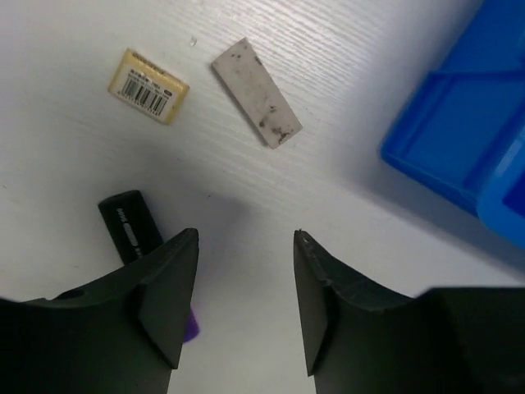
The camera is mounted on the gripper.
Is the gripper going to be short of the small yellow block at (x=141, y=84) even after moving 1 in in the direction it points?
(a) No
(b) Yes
b
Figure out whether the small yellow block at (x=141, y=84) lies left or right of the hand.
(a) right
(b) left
b
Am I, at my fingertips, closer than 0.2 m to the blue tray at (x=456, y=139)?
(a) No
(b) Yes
b
